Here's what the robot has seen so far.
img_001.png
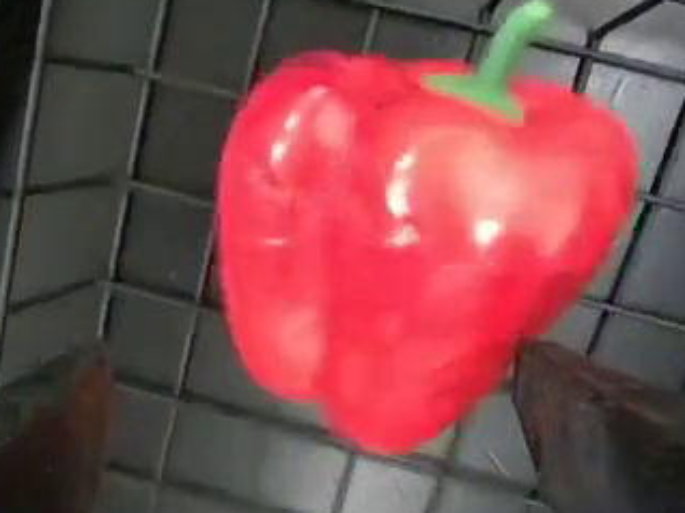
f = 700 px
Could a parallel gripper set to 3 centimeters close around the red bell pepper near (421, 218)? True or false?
false
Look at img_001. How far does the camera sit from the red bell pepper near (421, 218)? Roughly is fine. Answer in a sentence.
The red bell pepper near (421, 218) lies at roughly 10 centimeters from the camera.
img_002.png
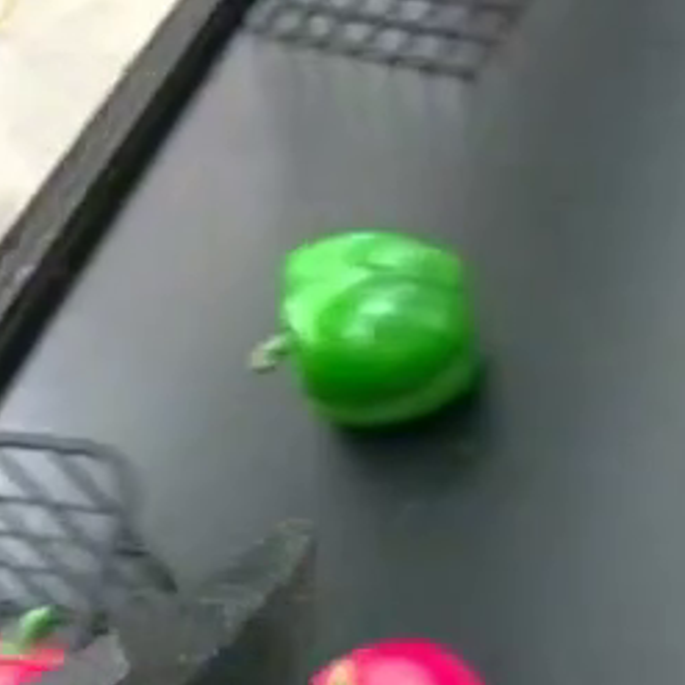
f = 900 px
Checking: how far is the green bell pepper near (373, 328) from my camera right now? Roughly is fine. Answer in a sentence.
The scene depth at the green bell pepper near (373, 328) is 34 centimeters.
